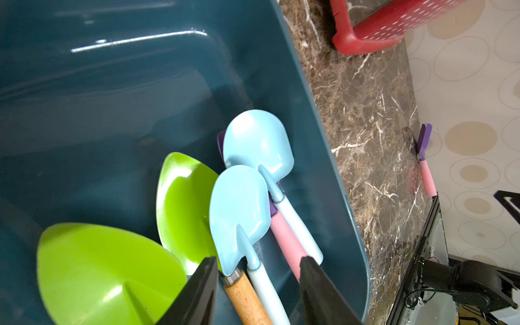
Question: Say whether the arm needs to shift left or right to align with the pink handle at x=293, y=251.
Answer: Right

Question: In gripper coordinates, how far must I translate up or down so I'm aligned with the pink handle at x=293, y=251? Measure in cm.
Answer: Down 8.7 cm

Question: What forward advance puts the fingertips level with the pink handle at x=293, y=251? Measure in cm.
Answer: 7.8 cm

